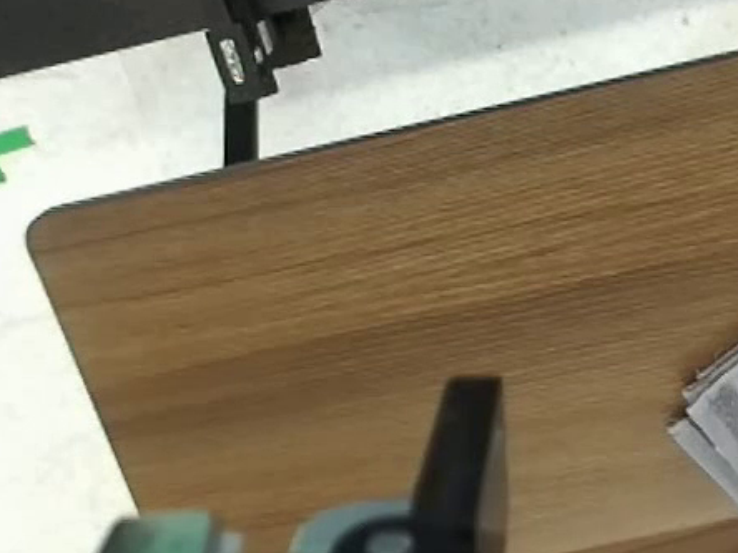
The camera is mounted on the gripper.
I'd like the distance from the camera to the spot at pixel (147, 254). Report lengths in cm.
71.7 cm
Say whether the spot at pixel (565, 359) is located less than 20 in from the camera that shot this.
no
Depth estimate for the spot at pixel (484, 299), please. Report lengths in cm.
70.8 cm
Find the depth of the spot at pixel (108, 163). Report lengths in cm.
151.1 cm
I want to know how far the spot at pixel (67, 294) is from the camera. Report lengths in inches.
28.8 in
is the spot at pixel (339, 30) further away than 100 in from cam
no
